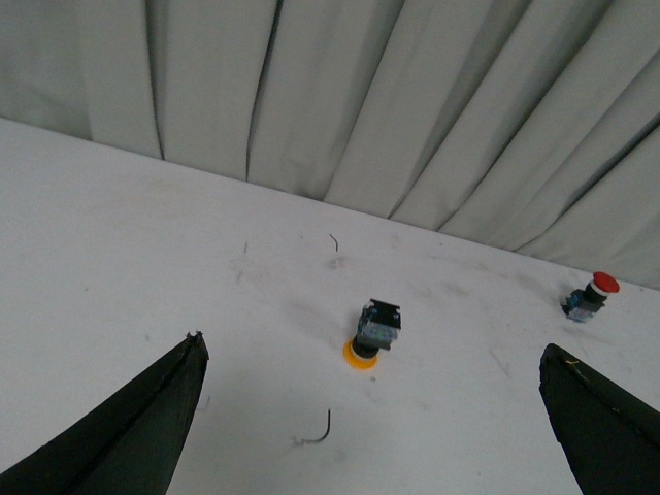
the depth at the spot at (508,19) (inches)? 17.3 in.
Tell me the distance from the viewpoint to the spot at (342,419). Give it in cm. Estimated at 39.5 cm.
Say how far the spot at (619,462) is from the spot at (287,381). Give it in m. The distance is about 0.357 m.
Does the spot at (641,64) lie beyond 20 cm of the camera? yes
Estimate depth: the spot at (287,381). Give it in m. Somewhere near 0.408 m.
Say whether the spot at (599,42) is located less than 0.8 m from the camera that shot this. yes
